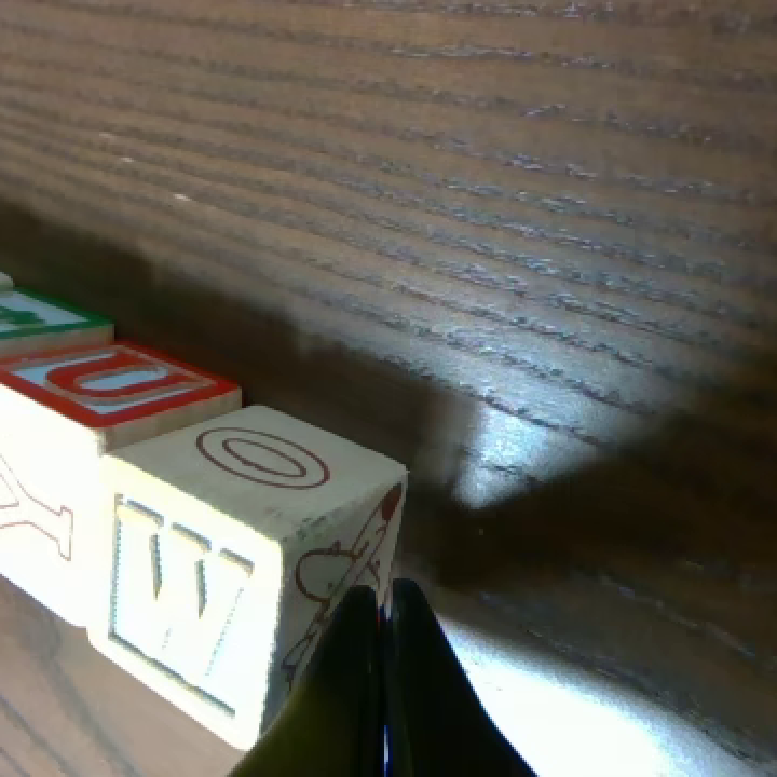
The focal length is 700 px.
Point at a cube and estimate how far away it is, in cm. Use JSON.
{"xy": [253, 508], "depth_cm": 8.1}
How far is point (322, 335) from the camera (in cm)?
10.2
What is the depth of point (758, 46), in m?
0.069
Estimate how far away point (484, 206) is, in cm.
8.6
